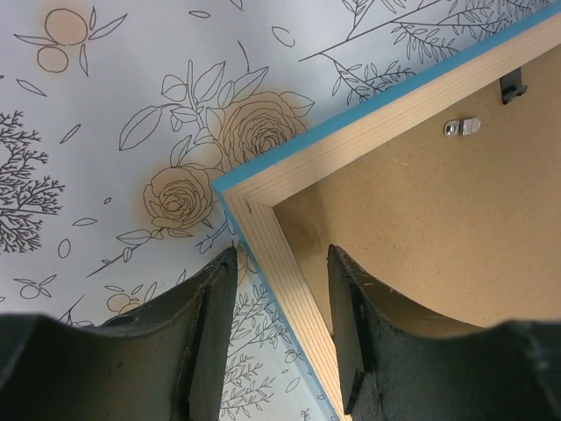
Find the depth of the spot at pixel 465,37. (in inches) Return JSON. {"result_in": 6.7}
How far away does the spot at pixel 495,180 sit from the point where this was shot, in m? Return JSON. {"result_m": 0.193}
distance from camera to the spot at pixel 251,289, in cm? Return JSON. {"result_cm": 16.1}
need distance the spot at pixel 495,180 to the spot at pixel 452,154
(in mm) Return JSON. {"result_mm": 40}
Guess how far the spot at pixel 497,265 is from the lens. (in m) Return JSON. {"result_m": 0.216}
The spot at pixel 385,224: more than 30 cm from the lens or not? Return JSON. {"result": false}
